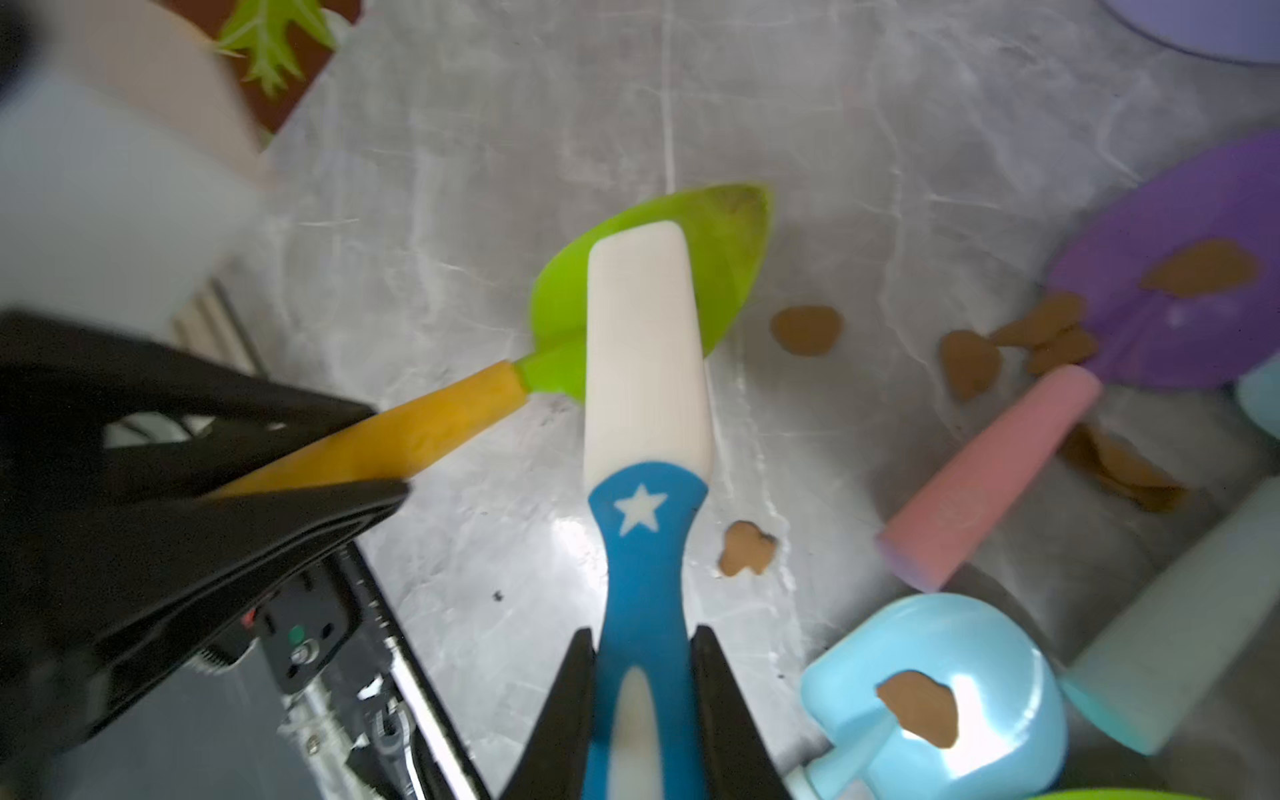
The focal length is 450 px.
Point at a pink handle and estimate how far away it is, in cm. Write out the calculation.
Pixel: (983, 479)
Opposite edges: (896, 573), (1091, 372)
Apparent span = sqrt((1091 - 896)^2 + (573 - 372)^2) = 280 px
Actual span ≈ 10.5 cm
Depth = focal length * actual span / apparent span = 450 * 10.5 / 280 = 16.9 cm
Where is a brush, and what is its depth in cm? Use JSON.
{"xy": [647, 361], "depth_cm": 12.5}
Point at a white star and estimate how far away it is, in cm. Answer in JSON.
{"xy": [640, 509], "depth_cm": 10.1}
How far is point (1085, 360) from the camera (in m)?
0.181
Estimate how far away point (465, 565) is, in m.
0.266
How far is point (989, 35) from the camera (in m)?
0.215
